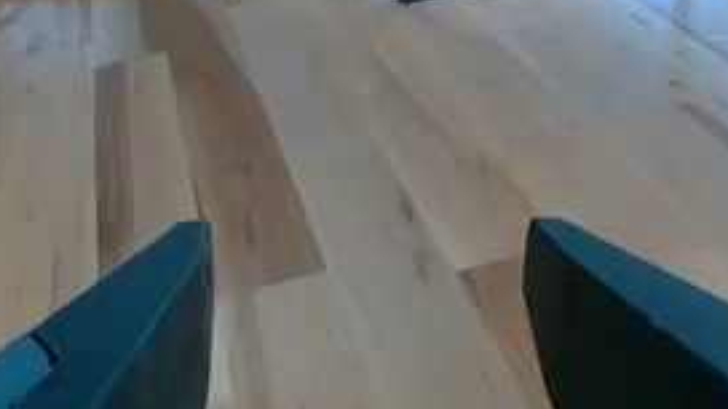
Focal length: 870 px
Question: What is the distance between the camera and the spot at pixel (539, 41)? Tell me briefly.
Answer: Seen from the camera, the spot at pixel (539, 41) lies at a depth of 18.5 inches.

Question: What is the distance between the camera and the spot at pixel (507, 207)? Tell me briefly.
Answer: Seen from the camera, the spot at pixel (507, 207) lies at a depth of 14.1 inches.

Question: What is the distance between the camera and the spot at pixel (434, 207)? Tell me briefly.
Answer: Seen from the camera, the spot at pixel (434, 207) lies at a depth of 14.3 inches.

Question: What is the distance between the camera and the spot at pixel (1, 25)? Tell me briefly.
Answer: Seen from the camera, the spot at pixel (1, 25) lies at a depth of 22.4 inches.

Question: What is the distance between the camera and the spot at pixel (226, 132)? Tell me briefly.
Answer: Seen from the camera, the spot at pixel (226, 132) lies at a depth of 16.8 inches.

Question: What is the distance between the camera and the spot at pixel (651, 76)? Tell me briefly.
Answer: Seen from the camera, the spot at pixel (651, 76) lies at a depth of 16.9 inches.

